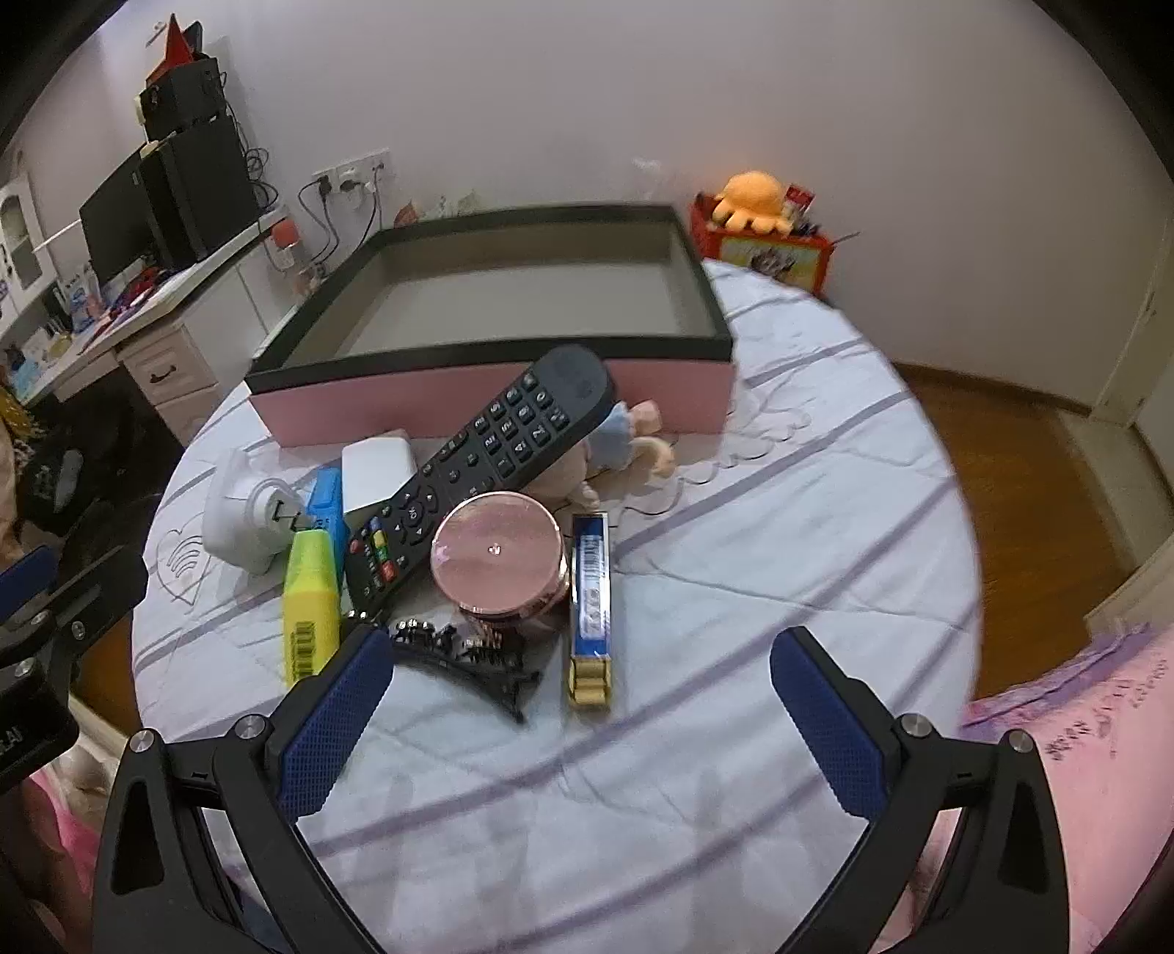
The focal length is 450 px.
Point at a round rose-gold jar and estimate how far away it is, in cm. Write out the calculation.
Location: (499, 555)
Endpoints: (431, 564), (569, 564)
Apparent size = 569 - 431 = 138 px
True size: about 4.6 cm
Depth = focal length * true size / apparent size = 450 * 4.6 / 138 = 15.0 cm
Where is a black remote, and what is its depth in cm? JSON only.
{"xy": [564, 395], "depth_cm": 17.2}
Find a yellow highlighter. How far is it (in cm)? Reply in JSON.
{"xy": [312, 584], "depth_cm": 16.5}
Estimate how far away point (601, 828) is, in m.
0.127
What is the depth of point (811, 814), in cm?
11.9
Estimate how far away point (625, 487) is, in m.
0.219
